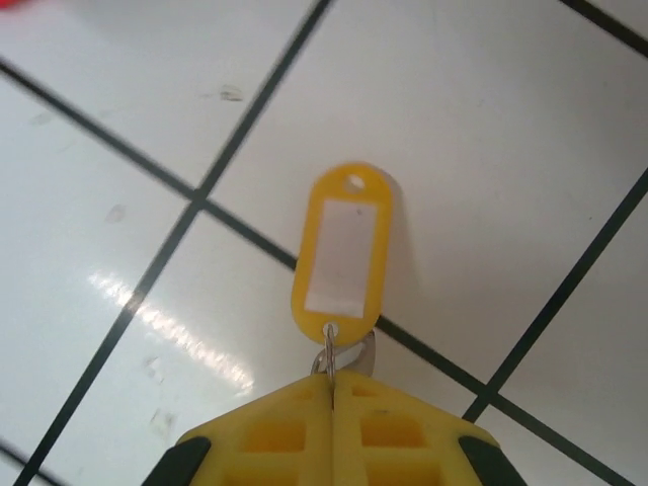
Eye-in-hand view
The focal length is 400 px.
Measured across, the yellow tag comes to 2 cm.
The yellow tag has a depth from the camera of 11 cm.
The overall length of the yellow tag works out to 4 cm.
